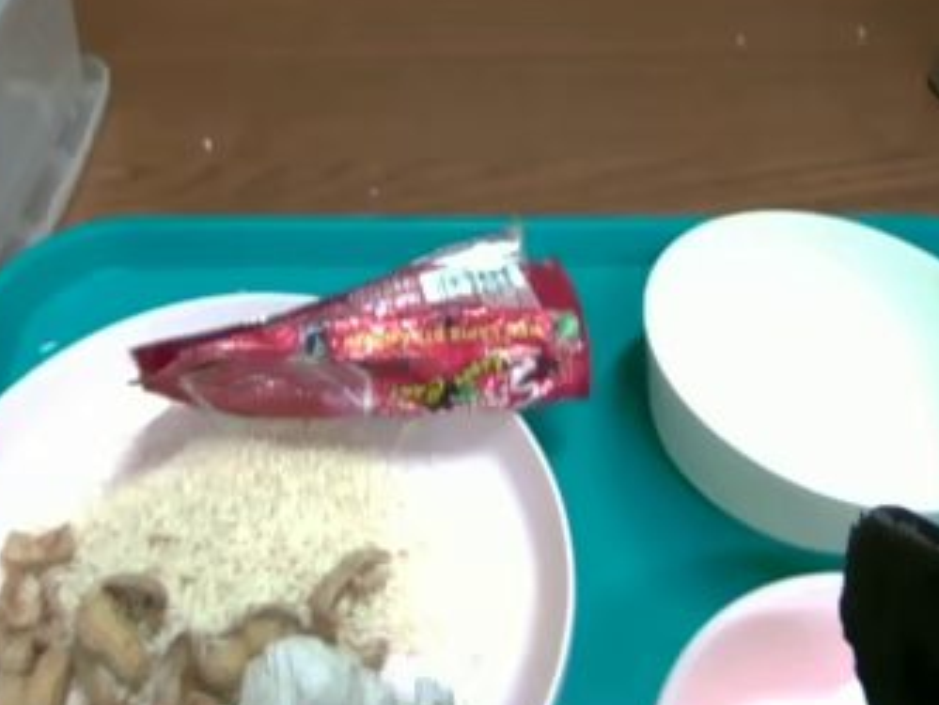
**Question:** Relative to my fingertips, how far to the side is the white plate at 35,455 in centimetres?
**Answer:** It comes to 12 cm to the left.

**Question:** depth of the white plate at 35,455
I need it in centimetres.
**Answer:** Roughly 29 cm from the viewpoint.

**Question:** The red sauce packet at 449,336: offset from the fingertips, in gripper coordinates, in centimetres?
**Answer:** You'd move 1 cm to the right, 8 cm down and 16 cm forward.

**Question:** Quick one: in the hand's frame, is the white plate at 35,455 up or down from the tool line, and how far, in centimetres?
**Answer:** In gripper coordinates, the vertical correction needed to align with the white plate at 35,455 is 12 cm down.

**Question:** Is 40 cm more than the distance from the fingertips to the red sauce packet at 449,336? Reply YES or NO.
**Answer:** YES

